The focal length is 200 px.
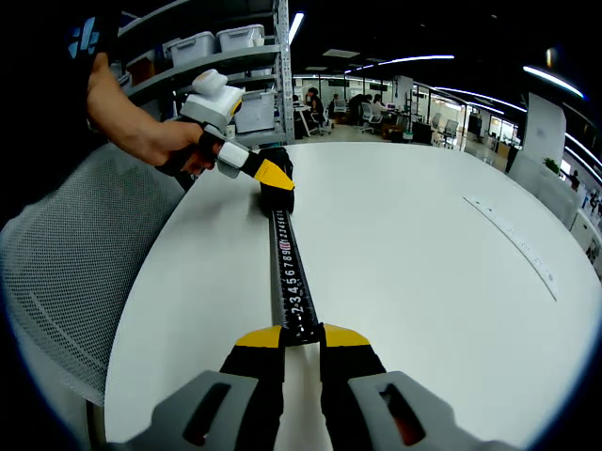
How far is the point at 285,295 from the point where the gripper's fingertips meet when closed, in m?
0.027

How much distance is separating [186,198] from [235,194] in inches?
4.53

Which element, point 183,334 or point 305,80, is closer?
point 183,334

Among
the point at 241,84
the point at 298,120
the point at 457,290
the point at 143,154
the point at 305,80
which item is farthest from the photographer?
the point at 305,80

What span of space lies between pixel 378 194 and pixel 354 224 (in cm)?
10.3

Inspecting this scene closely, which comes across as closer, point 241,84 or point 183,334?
point 183,334

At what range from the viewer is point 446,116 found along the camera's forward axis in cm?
390.4

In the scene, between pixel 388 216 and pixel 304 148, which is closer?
pixel 388 216

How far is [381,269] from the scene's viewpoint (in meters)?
0.192

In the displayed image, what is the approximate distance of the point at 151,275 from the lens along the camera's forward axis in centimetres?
18.9

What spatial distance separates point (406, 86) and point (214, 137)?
261.40 inches

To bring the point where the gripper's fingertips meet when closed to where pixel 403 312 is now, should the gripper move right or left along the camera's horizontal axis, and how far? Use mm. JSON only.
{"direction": "right", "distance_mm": 82}

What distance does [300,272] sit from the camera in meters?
0.158

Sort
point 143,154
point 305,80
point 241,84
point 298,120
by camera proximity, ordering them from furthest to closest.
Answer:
point 305,80 → point 298,120 → point 241,84 → point 143,154

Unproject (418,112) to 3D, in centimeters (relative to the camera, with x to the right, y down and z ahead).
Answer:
(323.3, -343.3, 423.6)

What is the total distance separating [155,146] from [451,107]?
6779 mm

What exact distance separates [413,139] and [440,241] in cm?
499.2

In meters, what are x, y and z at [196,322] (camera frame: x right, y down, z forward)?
(-0.098, 0.082, 0.147)

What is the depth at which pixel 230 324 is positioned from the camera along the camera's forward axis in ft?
0.487

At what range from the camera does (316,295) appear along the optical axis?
17.2cm

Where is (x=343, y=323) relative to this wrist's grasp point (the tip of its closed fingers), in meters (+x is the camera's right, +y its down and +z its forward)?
(0.028, 0.013, 0.023)

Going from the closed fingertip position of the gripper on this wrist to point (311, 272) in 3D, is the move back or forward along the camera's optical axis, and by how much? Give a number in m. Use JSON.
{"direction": "forward", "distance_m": 0.069}

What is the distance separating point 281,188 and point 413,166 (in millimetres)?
389

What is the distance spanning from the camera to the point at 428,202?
0.299 m

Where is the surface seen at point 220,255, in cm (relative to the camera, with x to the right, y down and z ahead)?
(-9.9, 2.7, 21.9)

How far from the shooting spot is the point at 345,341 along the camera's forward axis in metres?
0.083

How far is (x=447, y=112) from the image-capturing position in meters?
3.878
